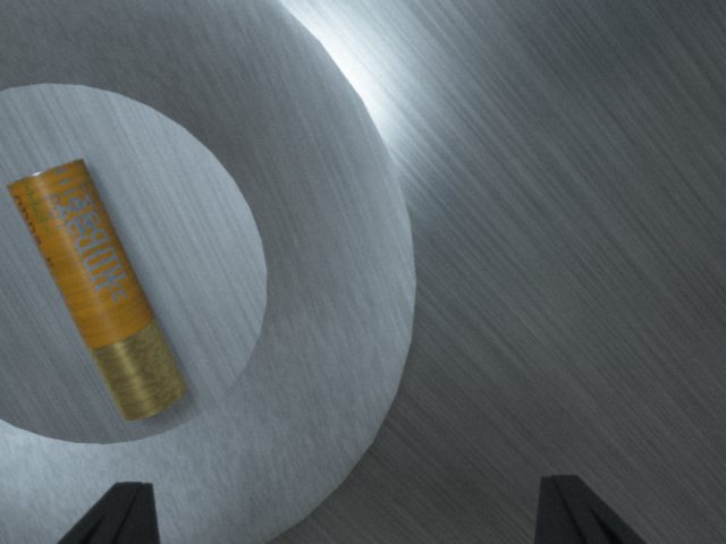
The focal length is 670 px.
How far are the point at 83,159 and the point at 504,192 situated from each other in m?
0.108

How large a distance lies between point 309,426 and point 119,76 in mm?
101

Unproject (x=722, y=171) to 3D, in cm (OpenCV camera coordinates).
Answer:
(9.3, -2.6, 17.5)

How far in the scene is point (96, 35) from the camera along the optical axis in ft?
0.502

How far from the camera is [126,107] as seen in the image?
163 mm

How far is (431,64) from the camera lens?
0.166m

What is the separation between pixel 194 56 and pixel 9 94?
0.049 meters

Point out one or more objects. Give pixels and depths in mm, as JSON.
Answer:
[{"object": "battery", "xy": [99, 288], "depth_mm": 159}, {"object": "plate", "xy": [209, 235], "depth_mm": 173}]

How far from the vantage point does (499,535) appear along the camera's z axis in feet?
0.681

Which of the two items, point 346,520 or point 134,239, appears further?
point 346,520

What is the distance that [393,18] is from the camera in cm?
16.2

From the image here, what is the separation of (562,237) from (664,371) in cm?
5.1

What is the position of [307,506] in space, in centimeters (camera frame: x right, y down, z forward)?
(-1.5, 6.4, 18.3)

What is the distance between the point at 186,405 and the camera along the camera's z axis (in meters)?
0.188

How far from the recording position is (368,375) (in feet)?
0.569

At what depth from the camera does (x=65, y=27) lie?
0.499 ft
